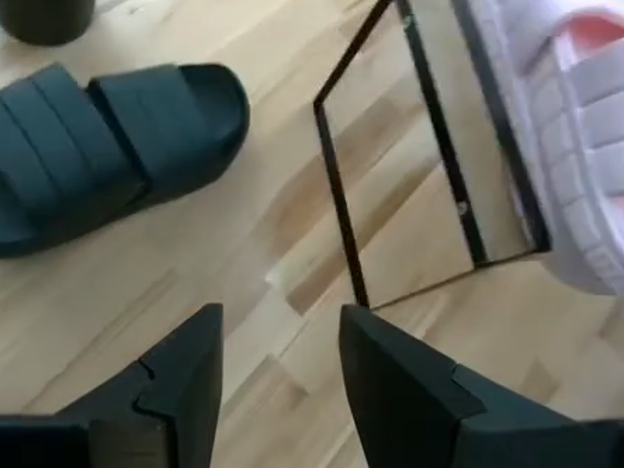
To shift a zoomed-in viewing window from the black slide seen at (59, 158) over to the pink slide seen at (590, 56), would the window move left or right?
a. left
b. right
b
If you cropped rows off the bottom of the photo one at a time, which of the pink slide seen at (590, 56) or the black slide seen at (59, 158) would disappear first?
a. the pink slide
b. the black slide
b
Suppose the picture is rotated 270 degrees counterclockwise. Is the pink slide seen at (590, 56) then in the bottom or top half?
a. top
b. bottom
b
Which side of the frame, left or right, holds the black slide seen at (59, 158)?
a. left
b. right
a
